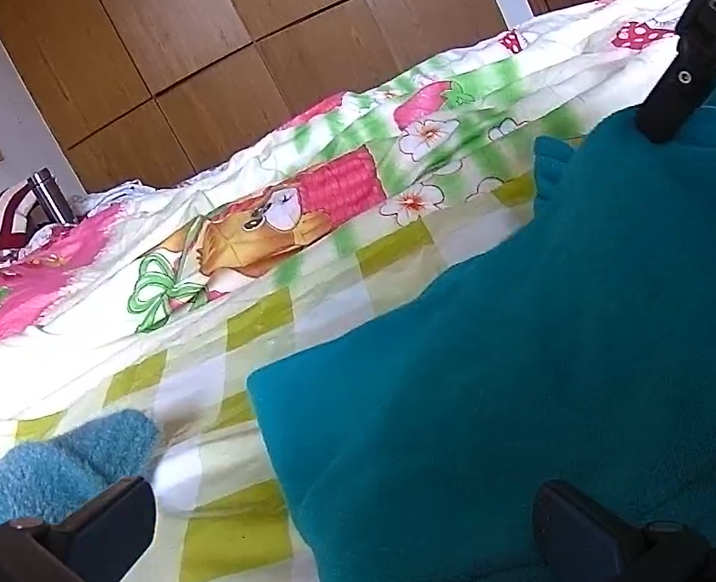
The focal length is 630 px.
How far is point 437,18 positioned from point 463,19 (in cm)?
9.6

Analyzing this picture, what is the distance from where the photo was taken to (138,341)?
526 millimetres

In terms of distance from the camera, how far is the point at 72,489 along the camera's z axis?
0.860 ft

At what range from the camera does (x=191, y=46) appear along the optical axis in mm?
2070

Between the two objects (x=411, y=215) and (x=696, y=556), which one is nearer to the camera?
(x=696, y=556)

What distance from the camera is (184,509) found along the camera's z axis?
0.286m

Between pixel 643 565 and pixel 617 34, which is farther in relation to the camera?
pixel 617 34

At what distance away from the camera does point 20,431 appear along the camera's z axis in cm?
48.2

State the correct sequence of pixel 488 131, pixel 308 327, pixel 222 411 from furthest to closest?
pixel 488 131 > pixel 308 327 > pixel 222 411

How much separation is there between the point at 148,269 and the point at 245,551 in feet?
1.355

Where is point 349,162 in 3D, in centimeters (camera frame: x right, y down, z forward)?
(-0.8, -12.1, 58.8)

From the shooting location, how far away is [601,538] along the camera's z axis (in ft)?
0.329

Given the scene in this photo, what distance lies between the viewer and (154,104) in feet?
7.054

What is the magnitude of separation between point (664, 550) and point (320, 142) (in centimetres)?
81.9

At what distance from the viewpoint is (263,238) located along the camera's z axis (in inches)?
22.10

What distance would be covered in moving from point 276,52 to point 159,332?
1.800 m

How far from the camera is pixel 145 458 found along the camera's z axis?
0.313m

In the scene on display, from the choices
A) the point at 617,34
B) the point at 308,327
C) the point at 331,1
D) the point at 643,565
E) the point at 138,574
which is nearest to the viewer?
the point at 643,565

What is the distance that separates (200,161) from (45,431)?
190.1 centimetres

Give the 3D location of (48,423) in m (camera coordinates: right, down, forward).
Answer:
(-0.258, 0.107, 0.475)

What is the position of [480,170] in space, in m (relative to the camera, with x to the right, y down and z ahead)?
(0.098, -0.097, 0.495)

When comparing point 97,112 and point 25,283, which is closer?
point 25,283

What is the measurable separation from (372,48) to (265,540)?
2.087 metres
